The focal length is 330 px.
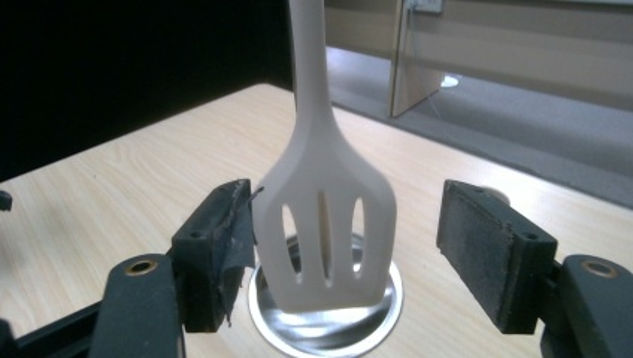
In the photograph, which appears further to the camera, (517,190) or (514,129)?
(514,129)

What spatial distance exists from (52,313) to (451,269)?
0.386 meters

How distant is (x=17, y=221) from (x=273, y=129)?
371mm

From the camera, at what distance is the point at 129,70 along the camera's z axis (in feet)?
2.153

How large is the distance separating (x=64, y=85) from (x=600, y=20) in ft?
5.679

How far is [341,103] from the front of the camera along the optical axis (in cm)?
228.1

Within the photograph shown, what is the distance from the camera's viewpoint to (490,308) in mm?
78

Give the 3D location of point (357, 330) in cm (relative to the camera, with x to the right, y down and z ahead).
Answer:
(3.5, 12.8, 27.3)

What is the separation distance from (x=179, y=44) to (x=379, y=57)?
144.5 cm

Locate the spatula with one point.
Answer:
(321,208)

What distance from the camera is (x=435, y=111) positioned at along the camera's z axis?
2153 millimetres

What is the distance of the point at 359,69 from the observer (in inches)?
109.44

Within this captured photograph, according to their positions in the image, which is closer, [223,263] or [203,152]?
[223,263]

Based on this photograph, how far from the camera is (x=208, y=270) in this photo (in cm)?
6.9

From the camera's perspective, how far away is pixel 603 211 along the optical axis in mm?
373

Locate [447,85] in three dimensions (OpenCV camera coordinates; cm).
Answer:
(99.1, -70.4, 244.6)

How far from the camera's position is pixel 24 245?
1.235 feet

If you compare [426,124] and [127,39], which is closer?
[127,39]
